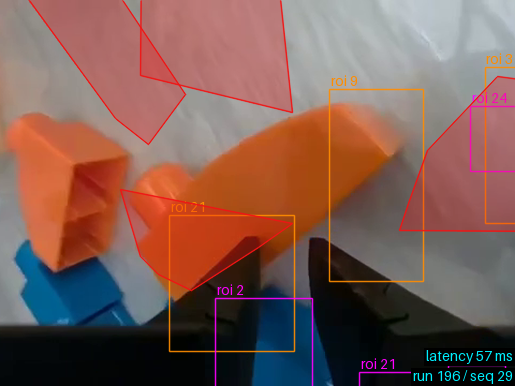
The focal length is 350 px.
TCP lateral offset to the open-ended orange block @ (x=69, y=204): left 10 cm
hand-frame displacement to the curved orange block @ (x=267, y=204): left 1 cm, up 2 cm and back 0 cm
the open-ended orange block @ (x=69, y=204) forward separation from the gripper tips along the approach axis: 6 cm
